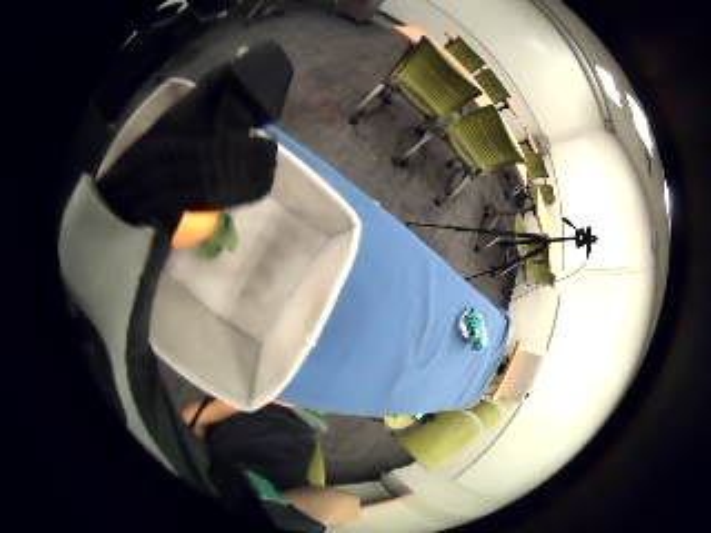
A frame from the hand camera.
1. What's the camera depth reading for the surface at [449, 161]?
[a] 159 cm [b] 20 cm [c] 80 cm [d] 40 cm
[a]
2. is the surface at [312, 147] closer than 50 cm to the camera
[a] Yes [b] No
[b]
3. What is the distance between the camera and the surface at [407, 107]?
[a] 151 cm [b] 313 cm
[a]
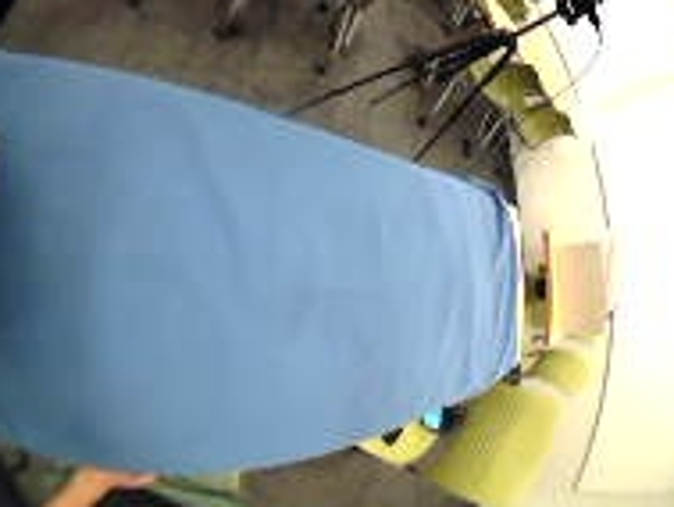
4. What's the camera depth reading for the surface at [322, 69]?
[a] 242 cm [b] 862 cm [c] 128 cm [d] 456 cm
[c]
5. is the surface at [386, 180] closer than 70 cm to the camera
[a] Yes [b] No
[a]
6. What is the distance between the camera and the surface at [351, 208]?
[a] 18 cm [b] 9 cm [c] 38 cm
[c]
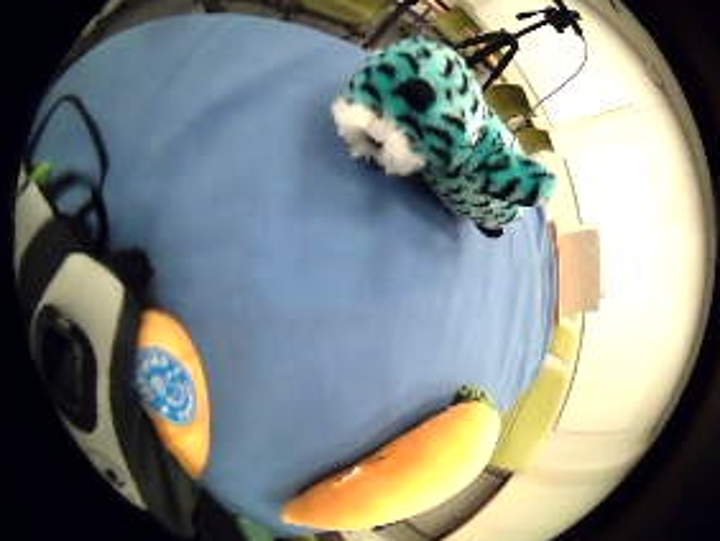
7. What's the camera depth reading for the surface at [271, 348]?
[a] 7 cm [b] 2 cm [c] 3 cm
[a]
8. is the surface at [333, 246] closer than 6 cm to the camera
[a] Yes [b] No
[b]
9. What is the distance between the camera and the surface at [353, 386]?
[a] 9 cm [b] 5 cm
[a]
